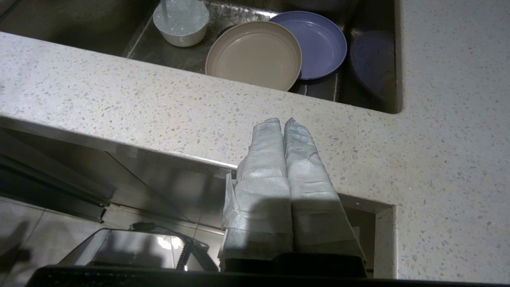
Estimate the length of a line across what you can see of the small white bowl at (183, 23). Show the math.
Real size: about 11.2 cm
Endpoints: (154, 23), (208, 23)
Size in pixels = 208 - 154 = 54 px
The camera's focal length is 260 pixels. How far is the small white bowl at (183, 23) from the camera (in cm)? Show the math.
Distance = focal length * real size / size in pixels = 260 * 11.2 / 54 = 53.9 cm
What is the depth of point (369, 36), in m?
0.406
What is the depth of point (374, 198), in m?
0.228
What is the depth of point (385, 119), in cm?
26.1
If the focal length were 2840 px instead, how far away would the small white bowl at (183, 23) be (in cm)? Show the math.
Distance = focal length * real size / size in pixels = 2840 * 11.2 / 54 = 589.0 cm
